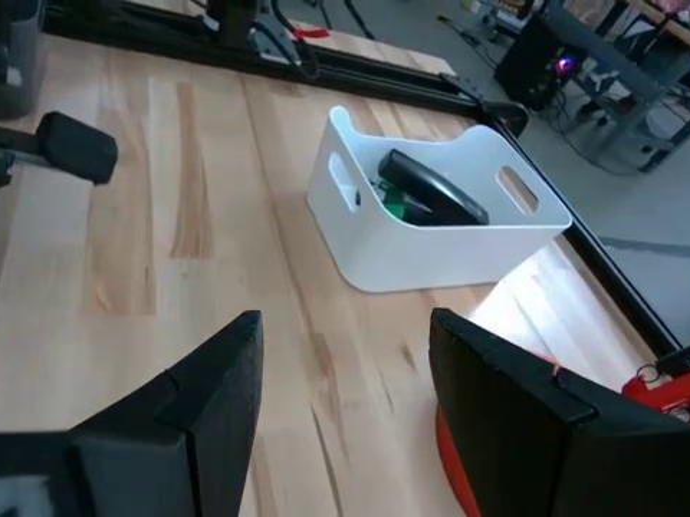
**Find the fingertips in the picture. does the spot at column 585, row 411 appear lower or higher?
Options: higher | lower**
lower

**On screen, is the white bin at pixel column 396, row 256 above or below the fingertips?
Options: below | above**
above

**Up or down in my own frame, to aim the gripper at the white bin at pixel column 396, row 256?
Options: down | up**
down

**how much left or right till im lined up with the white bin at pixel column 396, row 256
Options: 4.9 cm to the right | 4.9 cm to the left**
4.9 cm to the right

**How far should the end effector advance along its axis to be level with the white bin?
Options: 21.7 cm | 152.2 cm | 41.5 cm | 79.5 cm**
21.7 cm

